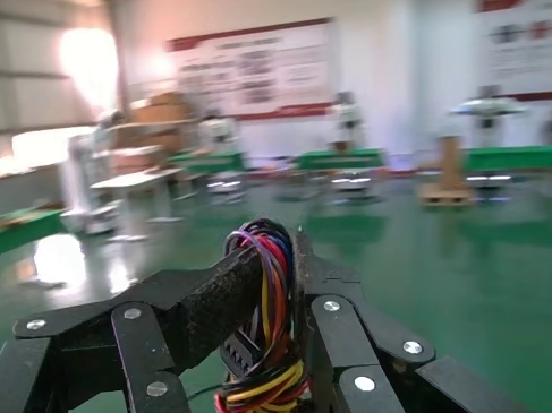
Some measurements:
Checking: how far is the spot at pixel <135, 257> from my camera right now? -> Around 5.22 m
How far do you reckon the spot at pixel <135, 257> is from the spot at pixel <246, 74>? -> Around 4.64 m
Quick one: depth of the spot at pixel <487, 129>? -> Around 7.36 m
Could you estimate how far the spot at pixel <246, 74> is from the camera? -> Around 8.74 m
